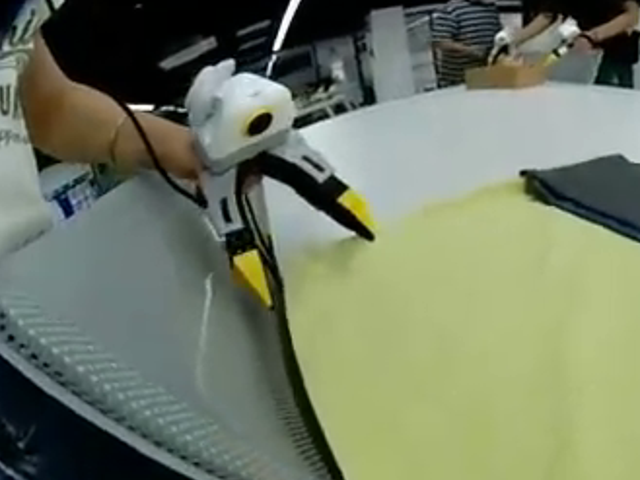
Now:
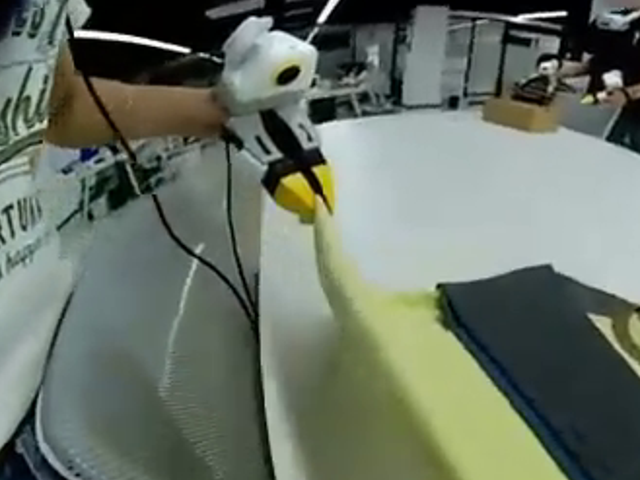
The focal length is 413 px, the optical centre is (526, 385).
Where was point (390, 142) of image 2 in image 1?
[380, 121]
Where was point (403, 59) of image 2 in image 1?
[369, 65]
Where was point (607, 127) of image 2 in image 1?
[593, 72]
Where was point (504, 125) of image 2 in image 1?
[491, 88]
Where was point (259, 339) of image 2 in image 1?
[281, 281]
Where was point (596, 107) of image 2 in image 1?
[577, 56]
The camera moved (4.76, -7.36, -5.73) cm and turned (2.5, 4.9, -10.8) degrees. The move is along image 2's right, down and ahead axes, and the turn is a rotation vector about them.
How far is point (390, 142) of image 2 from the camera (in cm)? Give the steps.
Same point in image 1: (380, 121)
Lens distortion: too large to triangulate
Estimated depth ≈ 98.3 cm
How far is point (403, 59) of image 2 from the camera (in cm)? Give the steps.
Same point in image 1: (369, 65)
Lens distortion: too large to triangulate
Estimated depth ≈ 407.6 cm
